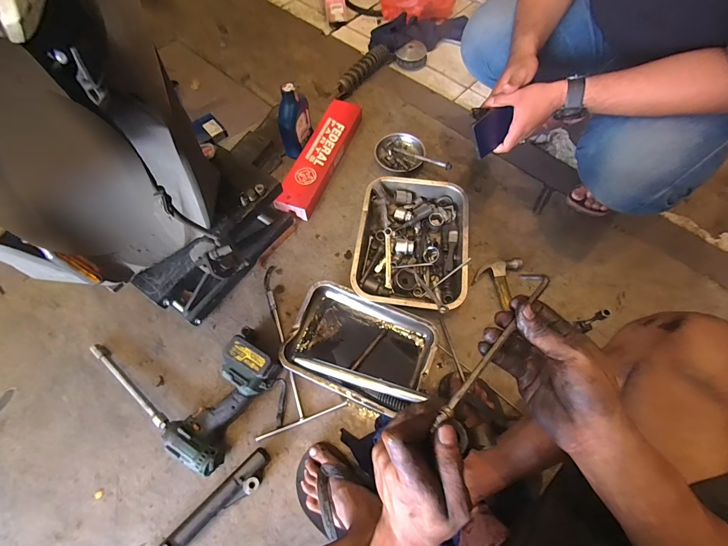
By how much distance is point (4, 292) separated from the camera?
32.25 inches

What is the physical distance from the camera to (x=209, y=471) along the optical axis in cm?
61.1

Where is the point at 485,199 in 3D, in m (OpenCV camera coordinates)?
(0.353, -0.213, 0.949)

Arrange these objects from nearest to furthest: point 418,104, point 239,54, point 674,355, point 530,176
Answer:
point 674,355 < point 530,176 < point 418,104 < point 239,54

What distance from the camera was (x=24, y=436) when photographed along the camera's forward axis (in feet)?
2.258

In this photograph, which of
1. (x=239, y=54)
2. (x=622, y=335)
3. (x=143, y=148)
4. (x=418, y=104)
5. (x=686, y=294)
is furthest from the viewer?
(x=239, y=54)

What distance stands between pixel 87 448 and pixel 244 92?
116.5cm

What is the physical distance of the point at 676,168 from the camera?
562 millimetres

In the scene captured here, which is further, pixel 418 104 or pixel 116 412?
pixel 418 104

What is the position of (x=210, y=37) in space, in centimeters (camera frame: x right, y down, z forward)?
(-62.3, -95.8, 132.3)

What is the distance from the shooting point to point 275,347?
75.1 centimetres

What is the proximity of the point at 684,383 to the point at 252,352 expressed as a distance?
0.672 meters

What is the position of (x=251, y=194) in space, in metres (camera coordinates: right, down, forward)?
(-0.251, -0.174, 0.726)

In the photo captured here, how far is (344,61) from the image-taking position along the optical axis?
1271 millimetres

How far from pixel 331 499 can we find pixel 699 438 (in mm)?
528

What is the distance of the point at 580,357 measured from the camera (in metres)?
0.268

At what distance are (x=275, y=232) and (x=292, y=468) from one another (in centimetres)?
57.1

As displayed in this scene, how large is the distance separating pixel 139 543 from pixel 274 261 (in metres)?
0.626

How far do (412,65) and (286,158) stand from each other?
2.165ft

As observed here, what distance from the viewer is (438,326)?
2.531ft

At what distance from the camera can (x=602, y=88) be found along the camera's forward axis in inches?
22.82

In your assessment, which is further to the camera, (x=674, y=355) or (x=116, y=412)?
(x=116, y=412)

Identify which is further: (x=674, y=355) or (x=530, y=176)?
(x=530, y=176)
